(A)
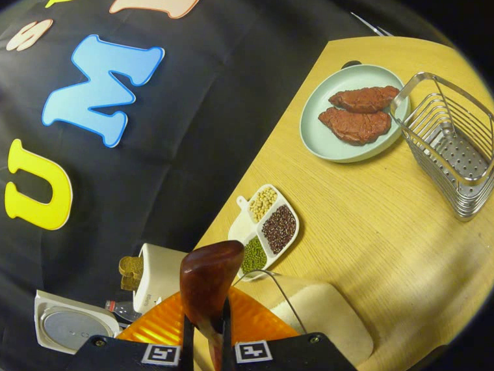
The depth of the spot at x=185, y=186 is 22.3 inches.
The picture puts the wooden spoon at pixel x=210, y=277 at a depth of 3.1 inches.
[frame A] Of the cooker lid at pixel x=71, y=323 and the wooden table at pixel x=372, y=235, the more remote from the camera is the cooker lid.
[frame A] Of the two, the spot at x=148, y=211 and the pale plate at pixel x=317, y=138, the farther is the spot at x=148, y=211.
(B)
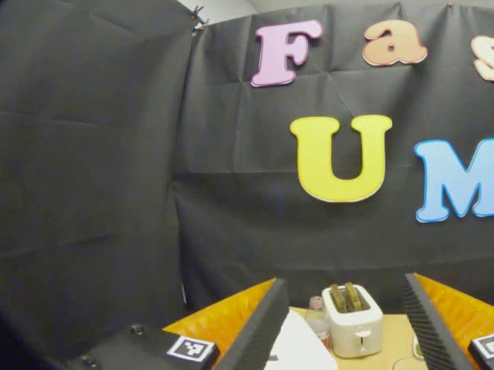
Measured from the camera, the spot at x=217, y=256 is 41.9 inches away.
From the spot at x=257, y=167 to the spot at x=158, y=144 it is 17.3 inches.
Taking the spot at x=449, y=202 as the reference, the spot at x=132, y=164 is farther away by 11.0 inches.
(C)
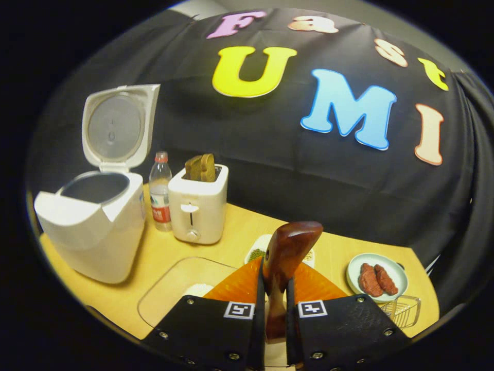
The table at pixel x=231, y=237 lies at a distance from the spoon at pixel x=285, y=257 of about 14.2 inches.
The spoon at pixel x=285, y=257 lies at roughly 3.2 inches from the camera.
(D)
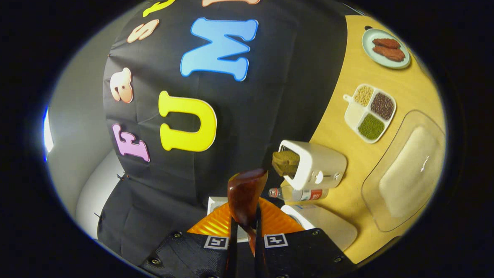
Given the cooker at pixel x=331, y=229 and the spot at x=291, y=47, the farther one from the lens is the spot at x=291, y=47.
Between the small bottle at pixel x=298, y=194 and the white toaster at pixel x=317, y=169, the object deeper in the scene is the small bottle.
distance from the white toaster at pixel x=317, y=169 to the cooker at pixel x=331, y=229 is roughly 7.7 inches
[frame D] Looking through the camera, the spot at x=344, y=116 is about 13.8 inches away.
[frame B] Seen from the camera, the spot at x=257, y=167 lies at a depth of 38.7 inches.
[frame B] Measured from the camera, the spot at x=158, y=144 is 42.0 inches away.
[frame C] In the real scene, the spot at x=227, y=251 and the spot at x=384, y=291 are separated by 15.7 inches, point to point.
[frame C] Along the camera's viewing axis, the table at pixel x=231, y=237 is 16.5 inches out.
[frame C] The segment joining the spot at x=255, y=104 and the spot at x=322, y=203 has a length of 18.7 inches.
